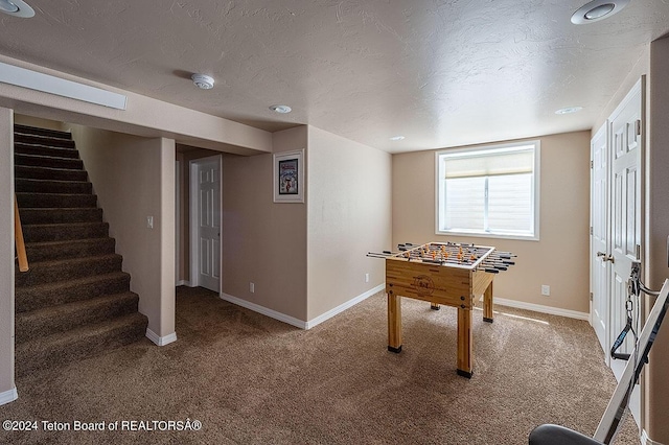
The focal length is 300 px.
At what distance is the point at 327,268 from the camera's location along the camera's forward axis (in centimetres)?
364

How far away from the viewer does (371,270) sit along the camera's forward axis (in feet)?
15.0

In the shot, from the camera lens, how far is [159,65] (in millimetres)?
1894

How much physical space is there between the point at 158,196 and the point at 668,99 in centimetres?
376

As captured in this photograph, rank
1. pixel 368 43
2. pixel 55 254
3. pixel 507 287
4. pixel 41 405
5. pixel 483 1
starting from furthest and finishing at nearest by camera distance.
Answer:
pixel 507 287 > pixel 55 254 > pixel 41 405 > pixel 368 43 > pixel 483 1

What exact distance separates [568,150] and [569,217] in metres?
0.79

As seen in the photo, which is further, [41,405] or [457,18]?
[41,405]

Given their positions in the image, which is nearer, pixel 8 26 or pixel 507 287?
pixel 8 26

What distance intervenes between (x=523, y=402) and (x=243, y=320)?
2.80 m

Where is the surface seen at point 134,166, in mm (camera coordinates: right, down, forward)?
(-2162, -604, 3252)

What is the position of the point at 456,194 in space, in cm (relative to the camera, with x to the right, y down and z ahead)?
(181, -41, 447)

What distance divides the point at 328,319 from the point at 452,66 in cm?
287

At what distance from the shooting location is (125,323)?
2961 mm

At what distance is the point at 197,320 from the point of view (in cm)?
352

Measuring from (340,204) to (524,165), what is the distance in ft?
8.04

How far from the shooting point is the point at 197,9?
4.52 feet

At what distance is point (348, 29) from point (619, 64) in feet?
5.76

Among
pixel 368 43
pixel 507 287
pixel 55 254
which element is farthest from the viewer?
pixel 507 287

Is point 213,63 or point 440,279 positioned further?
point 440,279

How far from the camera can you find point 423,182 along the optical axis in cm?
465

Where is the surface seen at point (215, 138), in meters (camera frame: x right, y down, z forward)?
(-1.17, -0.83, 2.97)

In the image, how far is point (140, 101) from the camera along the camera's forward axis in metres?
2.38

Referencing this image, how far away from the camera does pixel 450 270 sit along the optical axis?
2.46 meters
